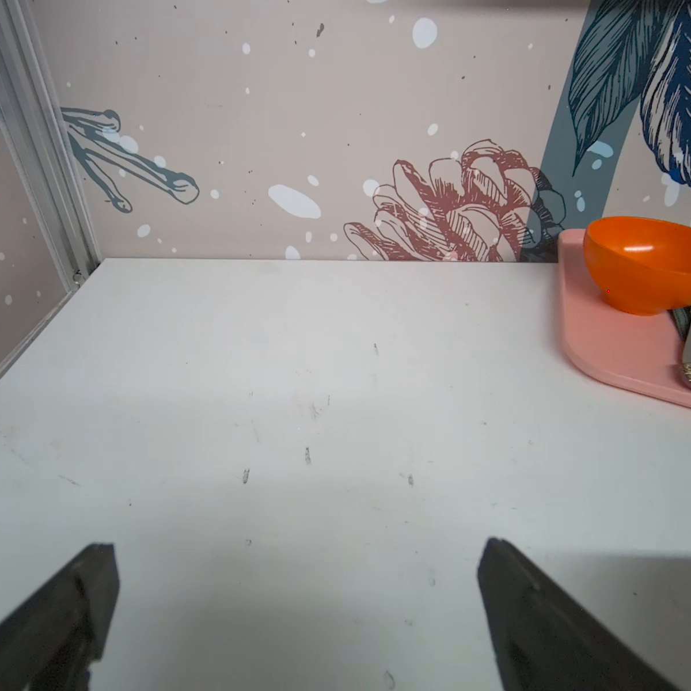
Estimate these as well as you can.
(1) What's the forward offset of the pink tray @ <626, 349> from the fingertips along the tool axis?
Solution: 21.6 cm
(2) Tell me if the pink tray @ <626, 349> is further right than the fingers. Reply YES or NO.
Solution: YES
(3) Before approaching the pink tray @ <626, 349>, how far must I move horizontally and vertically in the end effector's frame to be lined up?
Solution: 26.8 cm right; 6.3 cm down
